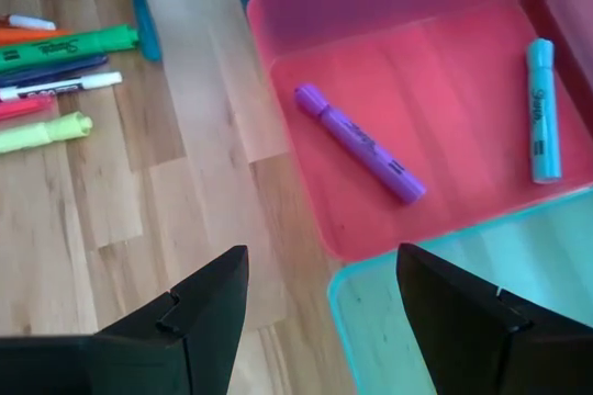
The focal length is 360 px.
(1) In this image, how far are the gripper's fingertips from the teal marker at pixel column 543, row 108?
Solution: ~26.0 centimeters.
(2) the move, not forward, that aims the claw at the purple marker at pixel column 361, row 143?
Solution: Right 3.9 centimeters and up 0.0 centimeters.
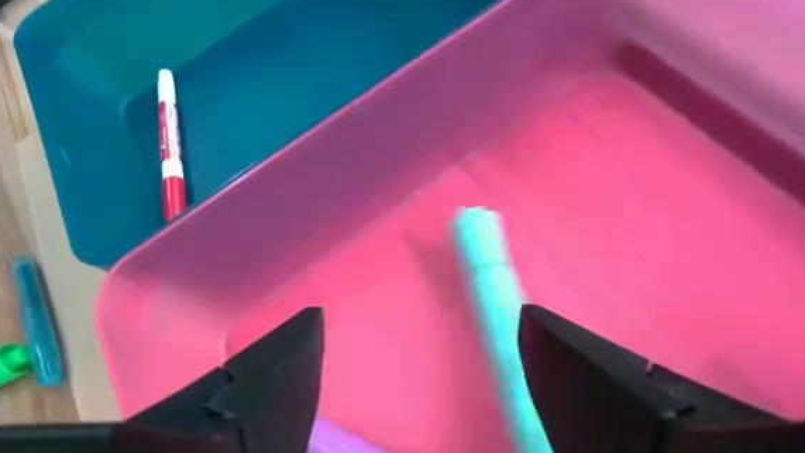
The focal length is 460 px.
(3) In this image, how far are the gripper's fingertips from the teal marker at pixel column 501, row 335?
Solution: ~8.3 centimeters.
